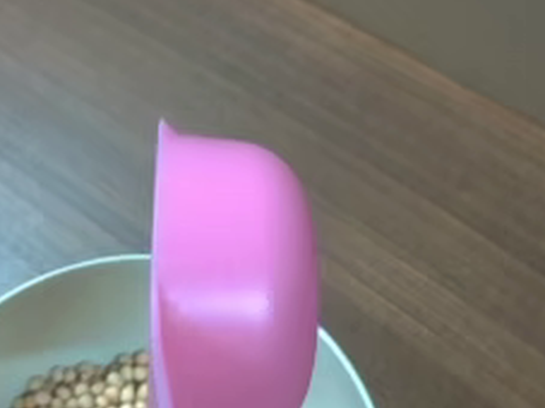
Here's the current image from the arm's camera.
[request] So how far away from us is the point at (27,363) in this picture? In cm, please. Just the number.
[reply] 30.2
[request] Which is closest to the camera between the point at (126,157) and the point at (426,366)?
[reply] point at (426,366)
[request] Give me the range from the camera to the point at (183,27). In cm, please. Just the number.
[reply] 53.5
